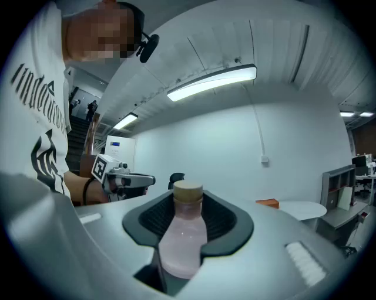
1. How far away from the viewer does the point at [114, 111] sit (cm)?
195.9 cm
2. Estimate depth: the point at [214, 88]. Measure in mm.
1423 mm
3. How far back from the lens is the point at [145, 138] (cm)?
234.8 cm
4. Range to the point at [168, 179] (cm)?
169.1 cm
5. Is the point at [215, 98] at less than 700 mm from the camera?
no
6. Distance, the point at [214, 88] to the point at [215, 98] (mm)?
197 mm
